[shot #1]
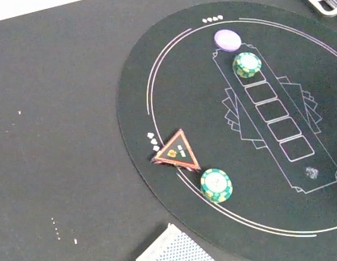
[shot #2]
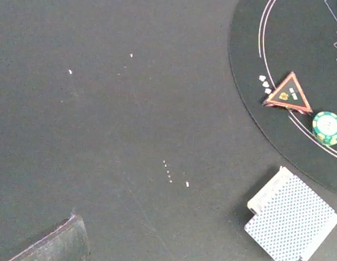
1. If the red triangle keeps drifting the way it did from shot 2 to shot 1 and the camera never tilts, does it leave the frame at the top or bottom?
bottom
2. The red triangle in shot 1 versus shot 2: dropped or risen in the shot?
dropped
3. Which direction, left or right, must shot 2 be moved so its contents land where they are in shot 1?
left
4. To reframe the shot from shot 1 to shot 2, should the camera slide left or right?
left
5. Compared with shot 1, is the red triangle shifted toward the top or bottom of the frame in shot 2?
top
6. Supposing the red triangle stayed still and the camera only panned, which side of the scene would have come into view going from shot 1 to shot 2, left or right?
left
